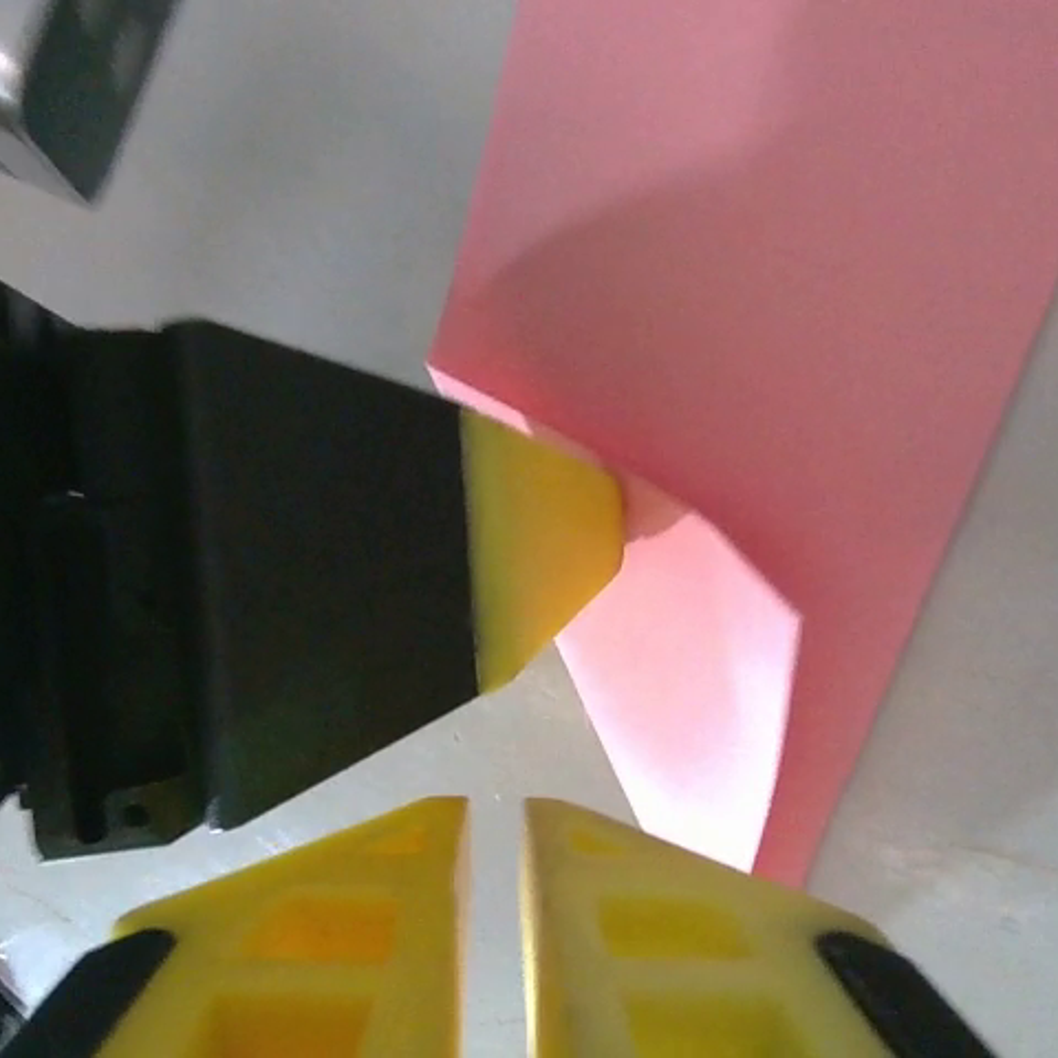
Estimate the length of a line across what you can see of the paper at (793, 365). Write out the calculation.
Physical span: about 9.8 cm
Edge pixels: (468, 227), (987, 448)
Span in the image = sqrt((987 - 468)^2 + (448 - 227)^2) = 564 px
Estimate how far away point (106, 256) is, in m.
0.227
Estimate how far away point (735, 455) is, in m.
0.145
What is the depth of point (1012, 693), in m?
0.128
